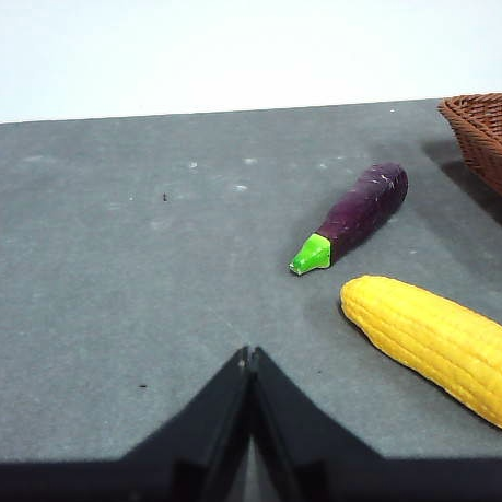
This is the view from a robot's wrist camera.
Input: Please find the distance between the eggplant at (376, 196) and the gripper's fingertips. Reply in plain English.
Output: The straight-line distance between the gripper tips and the eggplant at (376, 196) is 29.7 cm.
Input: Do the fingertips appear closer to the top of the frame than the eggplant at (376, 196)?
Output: No.
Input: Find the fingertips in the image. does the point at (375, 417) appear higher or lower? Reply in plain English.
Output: The point at (375, 417) is lower in the image.
